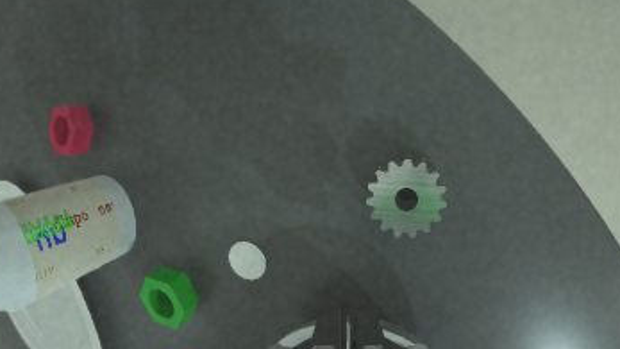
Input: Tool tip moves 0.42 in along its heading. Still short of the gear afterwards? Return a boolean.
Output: True
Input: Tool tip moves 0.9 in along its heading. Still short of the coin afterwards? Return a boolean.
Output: True
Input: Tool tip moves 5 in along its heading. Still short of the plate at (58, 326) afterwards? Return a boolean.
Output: False
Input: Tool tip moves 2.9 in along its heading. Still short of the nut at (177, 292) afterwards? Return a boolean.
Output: False
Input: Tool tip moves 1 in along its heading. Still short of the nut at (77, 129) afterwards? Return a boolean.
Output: True
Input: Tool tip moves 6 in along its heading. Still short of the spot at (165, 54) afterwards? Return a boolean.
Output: False
